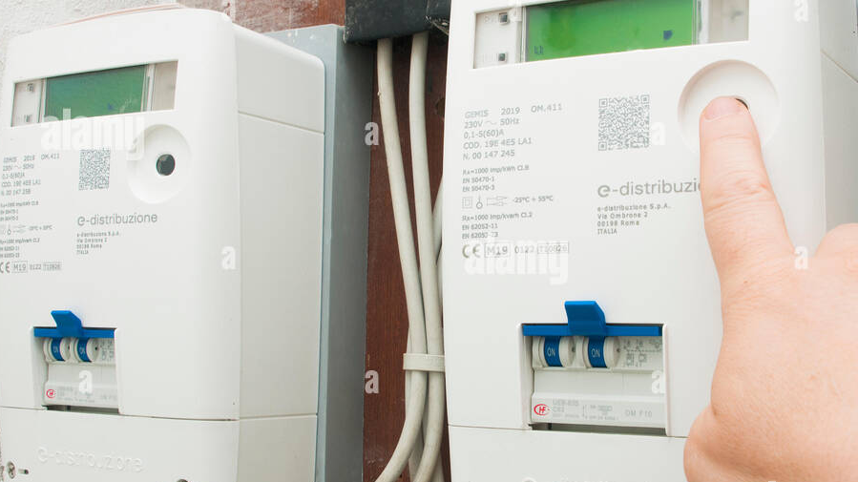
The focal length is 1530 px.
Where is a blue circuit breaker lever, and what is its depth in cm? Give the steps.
Location: (589, 323)
Edges: (523, 325), (661, 326)
Size in the image = √((661 − 523)² + (326 − 325)²) = 138 px
Actual size ≈ 4.4 cm
Distance from the camera = focal length × actual size / size in the image = 1530 × 4.4 / 138 = 48.8 cm
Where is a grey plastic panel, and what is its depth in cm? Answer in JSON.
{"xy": [338, 333], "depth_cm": 60.5}
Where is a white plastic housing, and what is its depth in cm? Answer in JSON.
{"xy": [607, 251], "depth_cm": 48.7}
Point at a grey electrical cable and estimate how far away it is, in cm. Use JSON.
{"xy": [430, 278], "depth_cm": 57.6}
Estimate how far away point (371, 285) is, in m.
0.626
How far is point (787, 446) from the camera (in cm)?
40.7
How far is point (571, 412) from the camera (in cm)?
49.7
